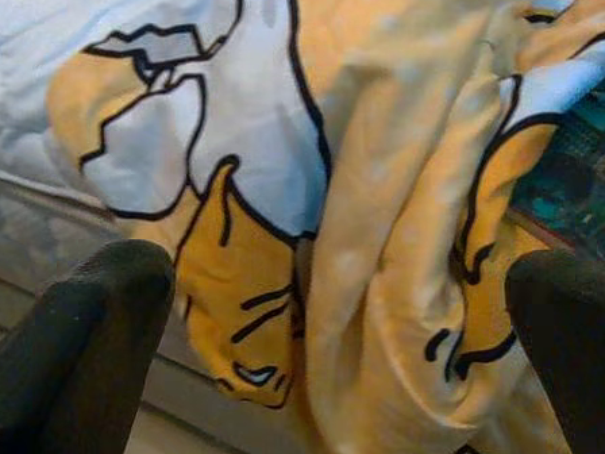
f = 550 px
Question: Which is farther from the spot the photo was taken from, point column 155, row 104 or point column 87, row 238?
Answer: point column 87, row 238

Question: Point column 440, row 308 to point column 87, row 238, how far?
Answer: ~321 millimetres

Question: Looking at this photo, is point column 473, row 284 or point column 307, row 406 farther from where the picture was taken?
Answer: point column 307, row 406

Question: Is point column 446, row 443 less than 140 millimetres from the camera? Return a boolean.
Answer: false

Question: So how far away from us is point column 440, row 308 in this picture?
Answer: ~256 millimetres

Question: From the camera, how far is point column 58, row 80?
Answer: ~389 millimetres

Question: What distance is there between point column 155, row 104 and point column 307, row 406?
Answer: ~219 millimetres

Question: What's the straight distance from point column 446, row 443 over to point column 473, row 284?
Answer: ~87 millimetres

